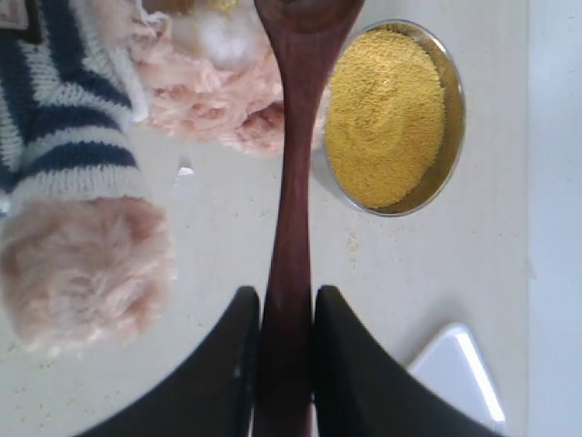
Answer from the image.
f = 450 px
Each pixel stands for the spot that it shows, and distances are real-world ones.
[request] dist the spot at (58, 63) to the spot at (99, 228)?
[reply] 56 mm
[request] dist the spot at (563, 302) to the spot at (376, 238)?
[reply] 258 mm
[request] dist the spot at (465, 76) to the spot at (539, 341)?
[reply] 330 mm
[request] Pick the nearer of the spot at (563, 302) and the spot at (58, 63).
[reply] the spot at (58, 63)
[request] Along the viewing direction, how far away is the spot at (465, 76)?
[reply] 454 mm
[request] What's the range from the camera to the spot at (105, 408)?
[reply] 300 mm
